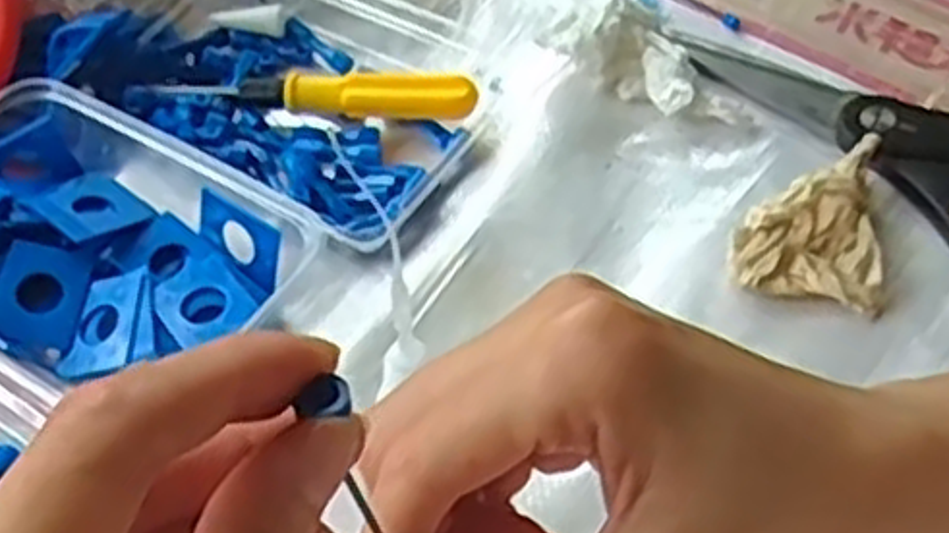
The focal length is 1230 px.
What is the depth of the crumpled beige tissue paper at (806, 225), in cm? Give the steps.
Edge pixels: (867, 134), (868, 317)
True span ≈ 6.8 cm
Apparent span = √((868 - 867)² + (317 - 134)²) = 183 px
Depth = focal length · true span / apparent span = 1230 · 6.8 / 183 = 45.7 cm
